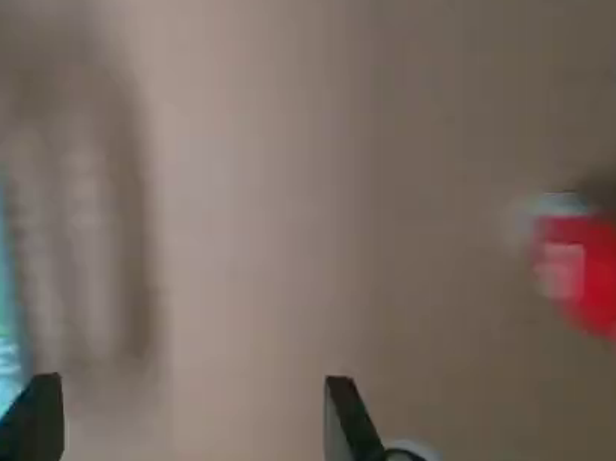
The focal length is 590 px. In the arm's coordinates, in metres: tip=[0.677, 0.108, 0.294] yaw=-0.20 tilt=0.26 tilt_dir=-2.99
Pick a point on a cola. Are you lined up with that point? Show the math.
Cola: pixel (610, 283)
Where the gripper would land: (311, 183)
Offset right in the picture ≈ 0.153 m
Offset up in the picture ≈ -0.015 m
Picture right, in the arm's axes = (cos(yaw), sin(yaw)) = (cos(-0.20), sin(-0.20)) = (0.980, -0.199)
Picture up, in the arm's axes = (-sin(yaw), cos(yaw)) = (0.199, 0.980)
Move = offset right × picture right + offset up × picture up = 0.153 × (0.980, -0.199) + (-0.015) × (0.199, 0.980) = (0.147, -0.045) m
Goal = tip + move = (0.677, 0.108) + (0.147, -0.045) = (0.824, 0.063) m
Length of the move = √(0.147² + (-0.045)²) = 0.154 m
Lined up (within 0.02 m)? 0.154 ≥ 0.02, so no
